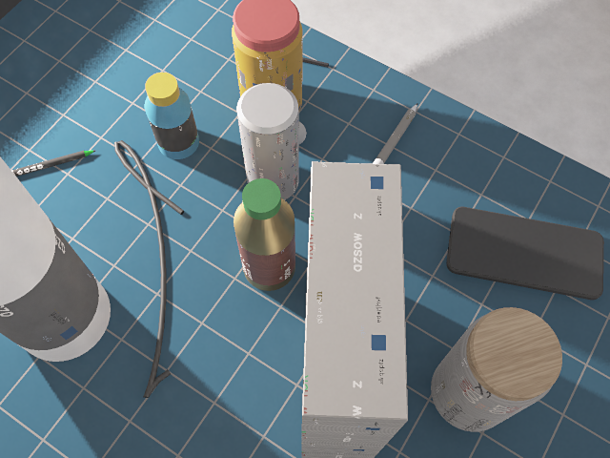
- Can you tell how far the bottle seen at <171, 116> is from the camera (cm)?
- Approx. 63.3 centimeters
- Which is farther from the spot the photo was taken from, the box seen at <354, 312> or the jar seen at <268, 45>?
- The jar
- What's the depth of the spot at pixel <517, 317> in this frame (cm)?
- Approx. 47.5 centimeters
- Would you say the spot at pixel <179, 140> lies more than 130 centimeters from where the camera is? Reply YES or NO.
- NO
